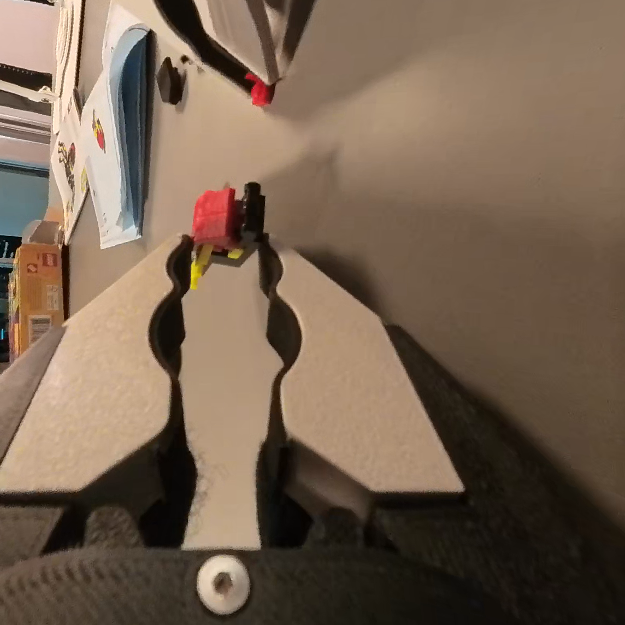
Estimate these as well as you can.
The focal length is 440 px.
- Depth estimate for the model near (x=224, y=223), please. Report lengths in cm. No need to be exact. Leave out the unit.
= 12
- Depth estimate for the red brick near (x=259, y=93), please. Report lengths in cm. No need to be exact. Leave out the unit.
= 15
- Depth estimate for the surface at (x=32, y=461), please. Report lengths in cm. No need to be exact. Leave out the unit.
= 6
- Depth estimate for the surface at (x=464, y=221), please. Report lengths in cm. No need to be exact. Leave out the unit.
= 10
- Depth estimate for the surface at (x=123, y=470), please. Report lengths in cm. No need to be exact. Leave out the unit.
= 6
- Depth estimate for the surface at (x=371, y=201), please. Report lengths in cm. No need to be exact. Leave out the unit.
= 12
